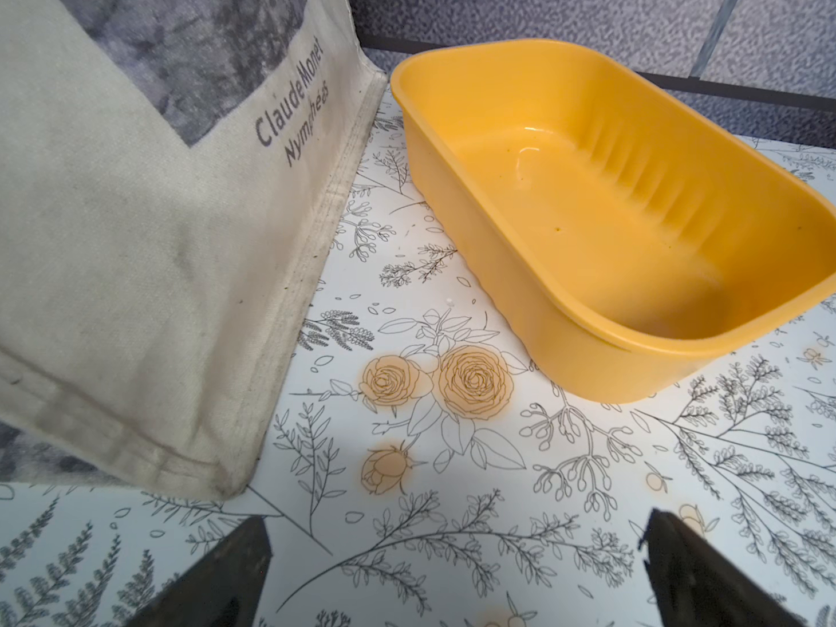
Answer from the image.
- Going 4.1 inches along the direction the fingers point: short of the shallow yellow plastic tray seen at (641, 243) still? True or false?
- True.
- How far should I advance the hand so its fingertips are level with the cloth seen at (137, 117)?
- The cloth seen at (137, 117) is 7.7 centimeters ahead.
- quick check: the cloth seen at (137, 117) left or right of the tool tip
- Hmm, left.
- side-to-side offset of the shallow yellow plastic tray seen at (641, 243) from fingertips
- 13.0 centimeters to the right, approximately.
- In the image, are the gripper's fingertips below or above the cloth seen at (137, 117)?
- The gripper's fingertips appear below the cloth seen at (137, 117) in the image.
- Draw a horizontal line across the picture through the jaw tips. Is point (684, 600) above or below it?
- Point (684, 600) appears below the jaw tips in the picture.
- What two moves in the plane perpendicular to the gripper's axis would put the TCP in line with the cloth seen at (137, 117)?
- You'd move 10.3 centimeters to the left and 8.4 centimeters up.
